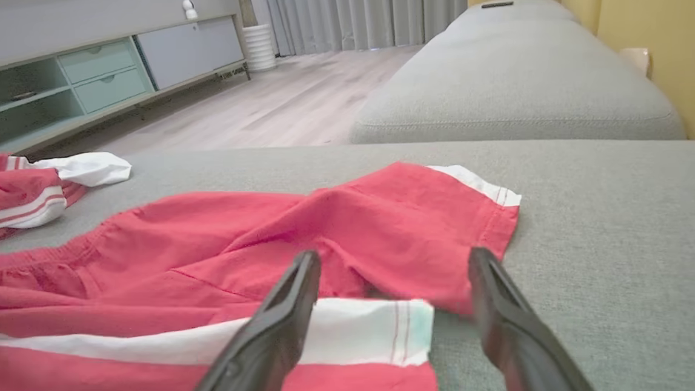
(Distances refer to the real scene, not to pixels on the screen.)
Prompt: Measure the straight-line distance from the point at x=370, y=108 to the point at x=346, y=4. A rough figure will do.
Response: About 352 centimetres apart.

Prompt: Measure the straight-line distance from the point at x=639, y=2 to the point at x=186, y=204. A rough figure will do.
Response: About 112 centimetres apart.

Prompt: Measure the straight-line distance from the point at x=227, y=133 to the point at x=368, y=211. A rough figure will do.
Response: About 191 centimetres apart.

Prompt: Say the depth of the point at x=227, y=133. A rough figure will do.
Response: The point at x=227, y=133 sits about 199 centimetres away.

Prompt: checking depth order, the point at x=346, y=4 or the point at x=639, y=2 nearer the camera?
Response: The point at x=639, y=2, it seems.

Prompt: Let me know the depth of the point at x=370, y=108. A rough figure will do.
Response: The camera is 71 centimetres from the point at x=370, y=108.

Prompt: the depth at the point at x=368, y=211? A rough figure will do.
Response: 21 centimetres from the camera.

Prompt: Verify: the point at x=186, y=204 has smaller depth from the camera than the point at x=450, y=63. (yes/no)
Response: yes

